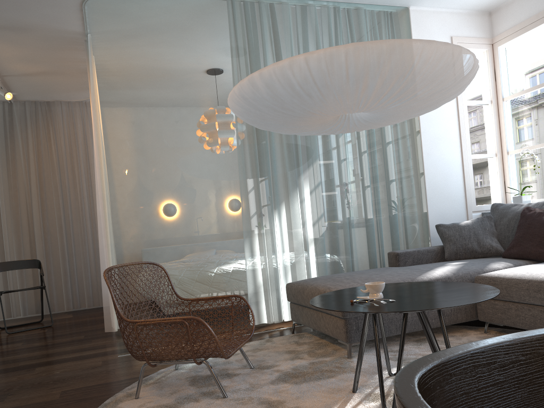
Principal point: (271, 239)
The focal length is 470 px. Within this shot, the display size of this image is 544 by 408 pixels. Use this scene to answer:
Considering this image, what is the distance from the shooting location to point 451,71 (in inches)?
93.5

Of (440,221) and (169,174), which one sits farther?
(440,221)

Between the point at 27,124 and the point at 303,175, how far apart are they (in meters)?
4.03

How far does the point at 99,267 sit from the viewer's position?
624 centimetres

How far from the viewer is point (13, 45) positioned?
14.4 ft

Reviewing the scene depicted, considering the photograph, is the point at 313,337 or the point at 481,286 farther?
the point at 313,337

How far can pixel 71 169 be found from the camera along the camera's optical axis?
6188 millimetres

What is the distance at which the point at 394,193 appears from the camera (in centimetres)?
431

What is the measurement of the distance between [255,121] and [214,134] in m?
1.00

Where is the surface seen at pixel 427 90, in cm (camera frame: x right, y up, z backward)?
(82, 78, -247)

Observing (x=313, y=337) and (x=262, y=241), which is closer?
(x=313, y=337)

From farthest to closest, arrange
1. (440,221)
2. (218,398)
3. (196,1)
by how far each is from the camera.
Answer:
(440,221), (196,1), (218,398)

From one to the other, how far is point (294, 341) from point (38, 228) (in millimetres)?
4153

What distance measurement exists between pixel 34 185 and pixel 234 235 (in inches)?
140

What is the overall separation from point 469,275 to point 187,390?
1.98 m

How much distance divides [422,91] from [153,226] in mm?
2159

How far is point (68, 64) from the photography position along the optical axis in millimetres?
4957

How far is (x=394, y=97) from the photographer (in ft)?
8.12

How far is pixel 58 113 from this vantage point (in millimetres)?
6097

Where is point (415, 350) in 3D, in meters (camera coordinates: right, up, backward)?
(0.88, -0.68, -2.88)

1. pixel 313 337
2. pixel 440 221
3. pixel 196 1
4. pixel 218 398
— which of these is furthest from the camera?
pixel 440 221

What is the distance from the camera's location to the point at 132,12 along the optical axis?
3.58 metres

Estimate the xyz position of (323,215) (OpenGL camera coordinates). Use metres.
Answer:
(0.45, 0.20, -4.08)
